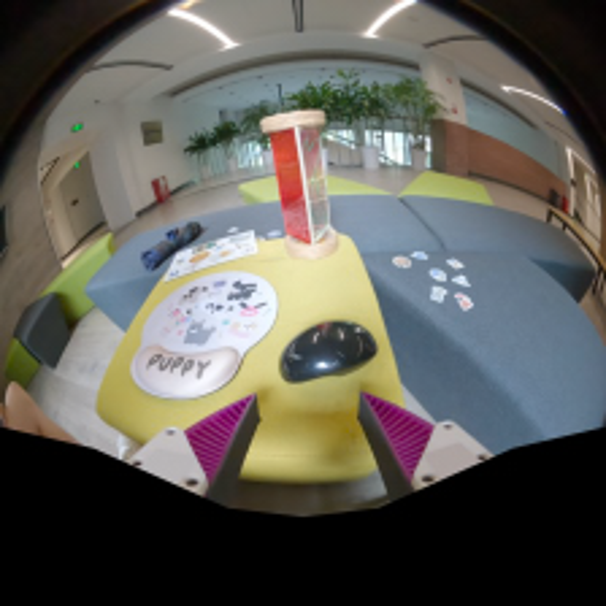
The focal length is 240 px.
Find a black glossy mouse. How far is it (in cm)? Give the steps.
Pixel: (328, 347)
Opposite edges: (282, 358), (372, 340)
Size in the image = sqrt((372 - 282)^2 + (358 - 340)^2) = 92 px
Physical size: about 9.5 cm
Depth = focal length * physical size / size in the image = 240 * 9.5 / 92 = 24.8 cm
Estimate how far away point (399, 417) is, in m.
0.11
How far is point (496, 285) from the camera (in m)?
0.36
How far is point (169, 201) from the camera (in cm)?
414.9
